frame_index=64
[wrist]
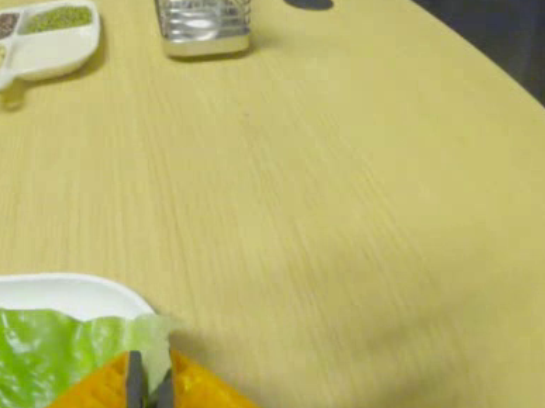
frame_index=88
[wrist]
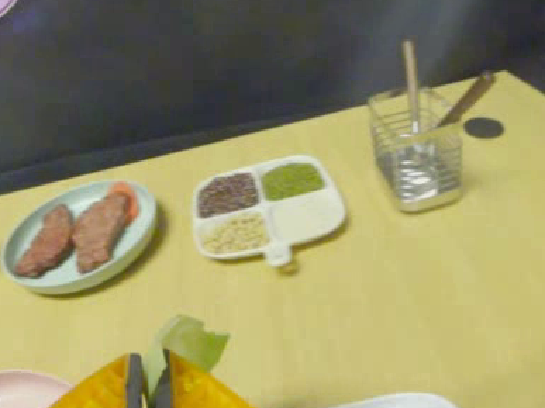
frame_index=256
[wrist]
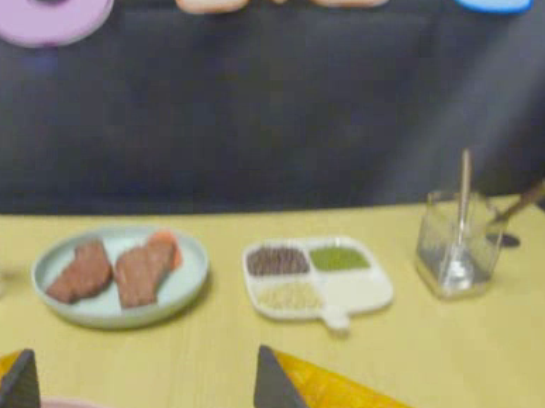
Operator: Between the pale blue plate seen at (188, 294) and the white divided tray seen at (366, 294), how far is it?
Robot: 19.9 cm.
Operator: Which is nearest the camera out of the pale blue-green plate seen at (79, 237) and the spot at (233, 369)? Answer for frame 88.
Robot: The spot at (233, 369).
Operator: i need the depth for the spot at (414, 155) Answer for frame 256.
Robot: 82.1 cm.
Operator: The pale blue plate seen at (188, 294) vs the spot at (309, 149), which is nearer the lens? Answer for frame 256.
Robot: The pale blue plate seen at (188, 294).
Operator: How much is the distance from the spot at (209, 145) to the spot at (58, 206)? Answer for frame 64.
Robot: 10.8 cm.
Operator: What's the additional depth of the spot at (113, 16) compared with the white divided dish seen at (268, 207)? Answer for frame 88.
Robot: 14.0 cm.
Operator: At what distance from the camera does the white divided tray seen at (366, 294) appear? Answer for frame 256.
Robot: 51.0 cm.
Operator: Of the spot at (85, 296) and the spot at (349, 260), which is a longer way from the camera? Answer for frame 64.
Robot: The spot at (349, 260).
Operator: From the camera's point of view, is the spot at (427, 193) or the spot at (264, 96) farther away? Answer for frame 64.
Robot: The spot at (264, 96).
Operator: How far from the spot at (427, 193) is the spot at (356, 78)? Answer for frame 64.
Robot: 15.1 cm.
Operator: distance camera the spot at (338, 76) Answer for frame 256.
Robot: 75.9 cm.
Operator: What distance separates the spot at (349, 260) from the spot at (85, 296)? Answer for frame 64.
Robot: 13.3 cm.
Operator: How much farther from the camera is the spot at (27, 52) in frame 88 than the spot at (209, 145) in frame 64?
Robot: 36.4 cm.
